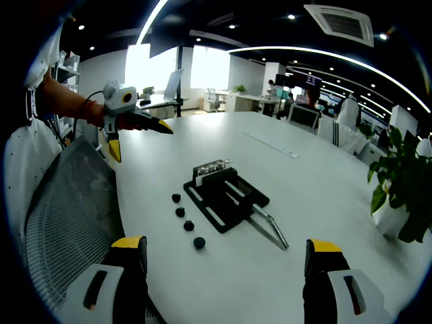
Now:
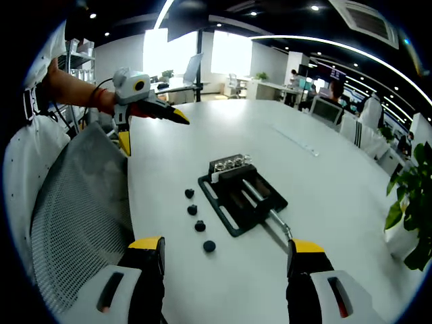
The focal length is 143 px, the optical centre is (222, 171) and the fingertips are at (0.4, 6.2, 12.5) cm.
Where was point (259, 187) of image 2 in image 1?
[241, 187]
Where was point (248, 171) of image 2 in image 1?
[229, 173]
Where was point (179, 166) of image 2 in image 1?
[165, 173]
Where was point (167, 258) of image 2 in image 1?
[149, 256]
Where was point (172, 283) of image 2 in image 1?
[165, 281]
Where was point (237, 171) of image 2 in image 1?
[219, 173]
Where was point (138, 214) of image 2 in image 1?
[128, 218]
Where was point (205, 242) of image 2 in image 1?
[195, 239]
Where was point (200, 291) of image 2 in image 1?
[194, 287]
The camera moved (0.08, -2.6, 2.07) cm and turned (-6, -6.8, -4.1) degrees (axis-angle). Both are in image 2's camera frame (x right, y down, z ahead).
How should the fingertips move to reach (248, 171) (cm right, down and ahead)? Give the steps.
Same point in image 1: (229, 173)
Lens distortion: small
With the camera's turn undone = (229, 173) rotated by (6, 6.8, 4.1) degrees = (247, 159)
Disparity in y = 159 - 171 = -12 px
Pixels from centre = 159 - 171 = -12 px
Depth = (focal length * move down - pixels from centre * move ahead) / disparity = (143 * (-2.6) - (-12) * 2.07) / (-12) = (-371.8 - (-24.84)) / (-12) = -346.96 / (-12) = 28.9 cm
Right of the camera = (x - centre x) * depth / focal length = (248 - 222) * 28.9 / 143 = 5.3 cm
Down from the camera = (y - centre y) * depth / focal length = (171 - 171) * 28.9 / 143 = 0.0 cm
From the fingertips = (right, down, depth) - fingertips = (5.3, 0.0, 28.9) - (0.4, 6.2, 12.5) = (4.9, -6.2, 16.4) cm
Between the fingers? no
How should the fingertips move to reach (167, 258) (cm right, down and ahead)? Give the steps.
Same point in image 1: (149, 256)
Lens distortion: large, but it has little effect on this depth
With the camera's turn undone = (149, 256) rotated by (6, 6.8, 4.1) degrees = (168, 229)
Disparity in y = 229 - 258 = -29 px
Pixels from centre = 229 - 171 = 58 px
Depth = (focal length * move down - pixels from centre * move ahead) / disparity = (143 * (-2.6) - 58 * 2.07) / (-29) = (-371.8 - 120.06) / (-29) = -491.86 / (-29) = 17.0 cm
Right of the camera ~ -8.1 cm
Down from the camera ~ 12.7 cm
From the fingertips = (right, down, depth) - fingertips = (-8.1, 12.7, 17.0) - (0.4, 6.2, 12.5) = (-8.5, 6.5, 4.5) cm
Between the fingers? no
